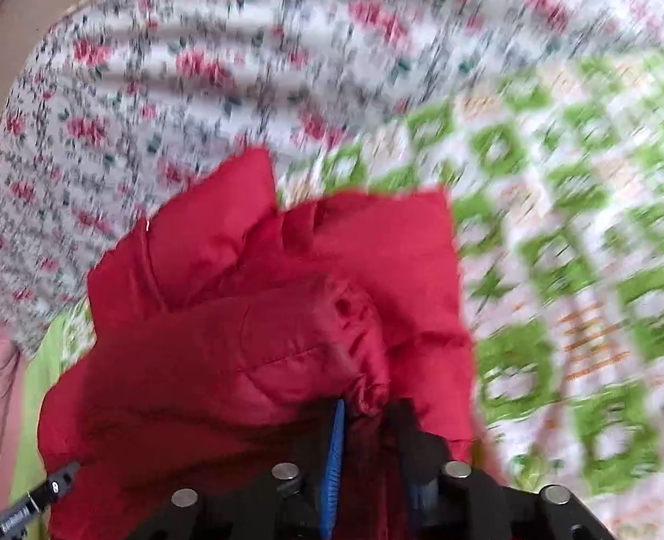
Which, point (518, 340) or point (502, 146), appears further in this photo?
point (502, 146)

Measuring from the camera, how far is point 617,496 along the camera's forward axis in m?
0.07

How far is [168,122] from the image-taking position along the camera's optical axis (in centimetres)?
26.6

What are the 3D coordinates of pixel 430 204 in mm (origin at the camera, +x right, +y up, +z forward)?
(50, 35, 166)

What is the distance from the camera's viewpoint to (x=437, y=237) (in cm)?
15.4

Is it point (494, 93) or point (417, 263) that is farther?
point (494, 93)

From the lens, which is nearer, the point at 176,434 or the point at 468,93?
the point at 176,434

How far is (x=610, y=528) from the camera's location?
0.204 feet

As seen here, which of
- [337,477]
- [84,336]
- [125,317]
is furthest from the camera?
[84,336]

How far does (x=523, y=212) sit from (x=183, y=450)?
8.51 inches

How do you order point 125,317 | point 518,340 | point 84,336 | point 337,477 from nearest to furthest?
point 337,477, point 518,340, point 125,317, point 84,336

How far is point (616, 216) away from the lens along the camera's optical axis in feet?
0.46

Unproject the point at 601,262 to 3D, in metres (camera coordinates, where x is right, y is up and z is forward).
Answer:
(0.137, 0.010, 0.131)

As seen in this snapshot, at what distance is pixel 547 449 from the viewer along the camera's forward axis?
0.335ft

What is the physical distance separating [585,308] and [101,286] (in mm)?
419

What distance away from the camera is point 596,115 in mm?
167

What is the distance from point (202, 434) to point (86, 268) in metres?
0.41

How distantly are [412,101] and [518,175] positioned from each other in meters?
0.12

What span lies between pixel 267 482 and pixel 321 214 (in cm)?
18.4

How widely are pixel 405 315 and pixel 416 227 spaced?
0.159 feet

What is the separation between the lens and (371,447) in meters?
0.09

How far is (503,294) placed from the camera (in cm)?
15.8

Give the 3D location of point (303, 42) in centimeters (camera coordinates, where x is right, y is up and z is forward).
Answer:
(-2.7, 18.4, 22.2)
